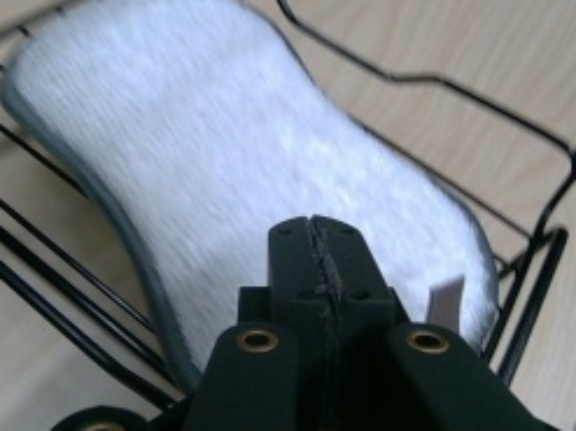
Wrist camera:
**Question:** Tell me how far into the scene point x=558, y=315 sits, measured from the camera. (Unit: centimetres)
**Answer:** About 20.4 cm.

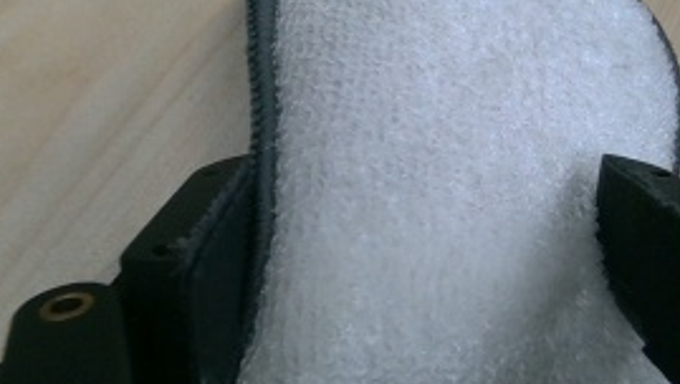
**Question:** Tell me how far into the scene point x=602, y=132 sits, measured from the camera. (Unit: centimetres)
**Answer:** About 10.1 cm.

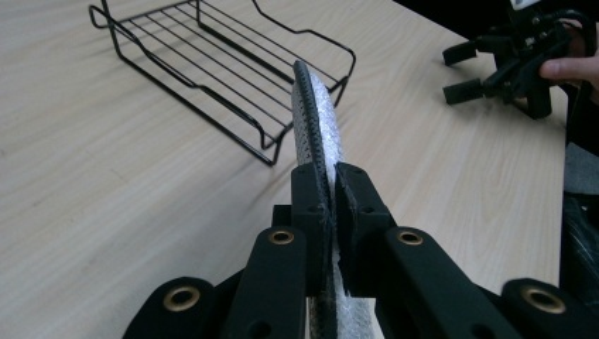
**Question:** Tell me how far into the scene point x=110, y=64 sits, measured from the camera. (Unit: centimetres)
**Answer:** About 29.2 cm.

